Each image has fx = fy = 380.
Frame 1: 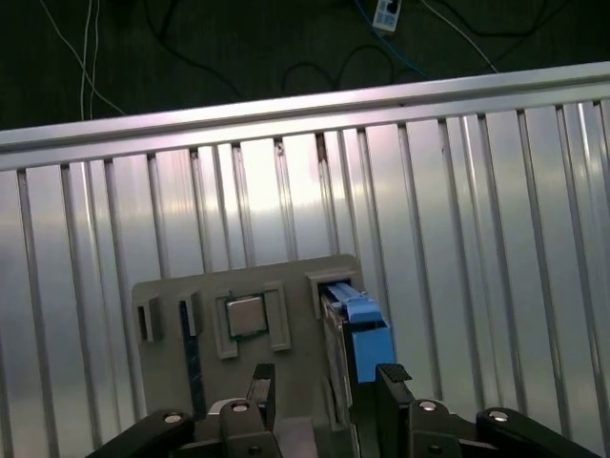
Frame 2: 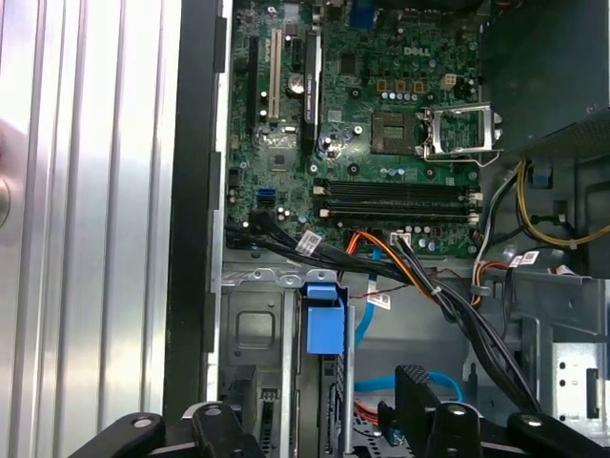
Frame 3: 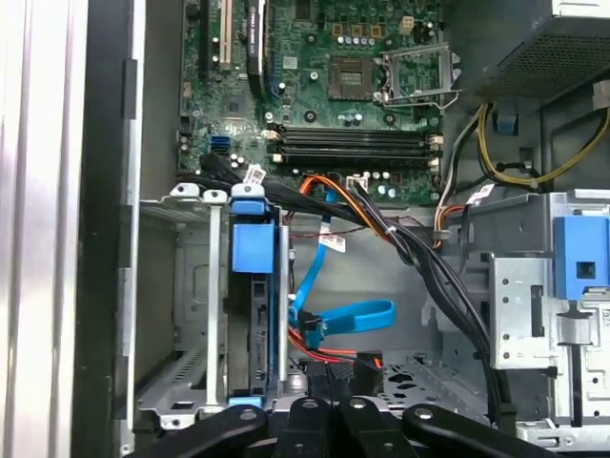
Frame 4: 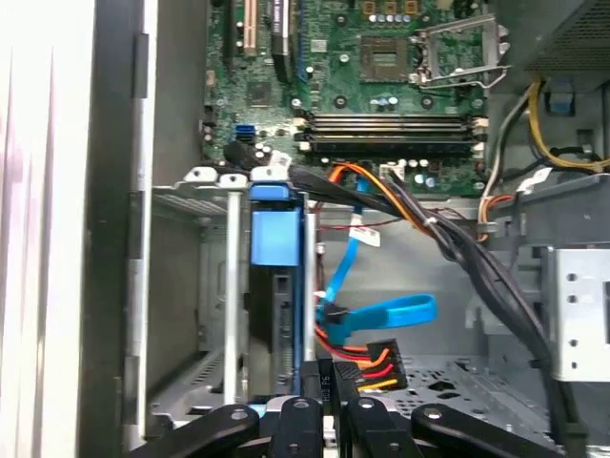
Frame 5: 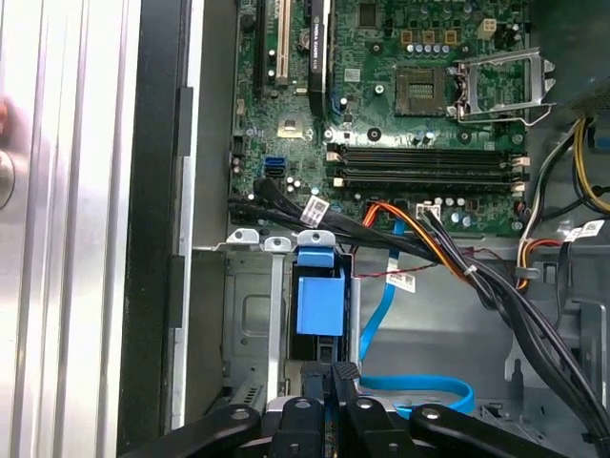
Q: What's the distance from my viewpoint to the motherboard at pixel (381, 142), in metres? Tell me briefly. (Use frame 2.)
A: About 0.365 m from the camera.
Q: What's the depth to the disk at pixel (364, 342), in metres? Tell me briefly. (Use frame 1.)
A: About 0.195 m.
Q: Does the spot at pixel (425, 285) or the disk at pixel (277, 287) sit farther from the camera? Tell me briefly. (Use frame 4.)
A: That would be the spot at pixel (425, 285).
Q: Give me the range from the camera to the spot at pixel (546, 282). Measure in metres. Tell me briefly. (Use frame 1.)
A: Looks like 0.368 m.
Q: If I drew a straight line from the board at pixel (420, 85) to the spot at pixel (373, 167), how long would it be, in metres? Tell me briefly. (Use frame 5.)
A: 0.084 m or so.
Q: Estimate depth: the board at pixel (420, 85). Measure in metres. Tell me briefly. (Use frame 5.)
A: About 0.317 m from the camera.
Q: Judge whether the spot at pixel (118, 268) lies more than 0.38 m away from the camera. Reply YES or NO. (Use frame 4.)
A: NO
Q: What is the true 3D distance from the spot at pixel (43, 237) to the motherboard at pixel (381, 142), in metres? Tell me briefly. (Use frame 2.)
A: Estimated: 0.340 m.
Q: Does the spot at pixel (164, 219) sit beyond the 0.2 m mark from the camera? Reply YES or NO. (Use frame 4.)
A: YES
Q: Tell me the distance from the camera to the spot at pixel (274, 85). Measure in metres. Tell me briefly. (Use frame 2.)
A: It's about 0.353 m away.
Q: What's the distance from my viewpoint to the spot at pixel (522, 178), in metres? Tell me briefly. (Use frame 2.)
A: I'd estimate 0.351 m.
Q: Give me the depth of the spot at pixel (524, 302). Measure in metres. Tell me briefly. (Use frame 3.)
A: Looks like 0.206 m.
